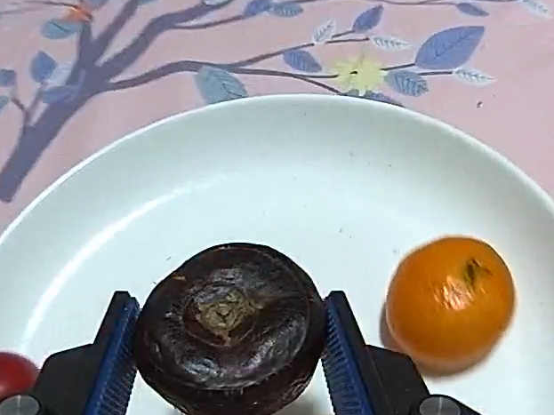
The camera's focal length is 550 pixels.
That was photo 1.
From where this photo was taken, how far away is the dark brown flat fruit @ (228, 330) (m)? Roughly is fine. roughly 0.11m
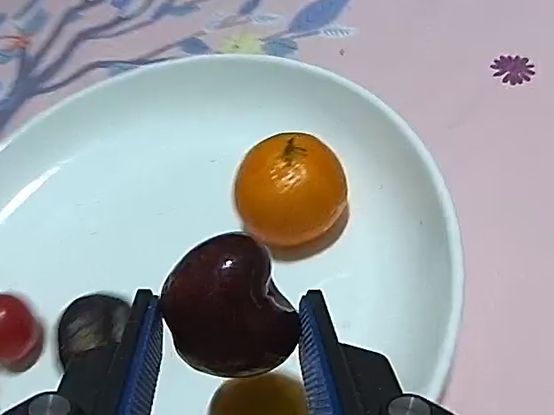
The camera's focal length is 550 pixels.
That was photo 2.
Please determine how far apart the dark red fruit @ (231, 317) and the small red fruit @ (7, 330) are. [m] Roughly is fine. roughly 0.14m
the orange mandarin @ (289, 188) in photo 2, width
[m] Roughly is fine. roughly 0.05m
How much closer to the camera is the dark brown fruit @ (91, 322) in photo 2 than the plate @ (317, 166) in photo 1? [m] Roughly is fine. 0.04m
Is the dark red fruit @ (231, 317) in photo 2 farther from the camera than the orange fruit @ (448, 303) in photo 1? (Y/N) N
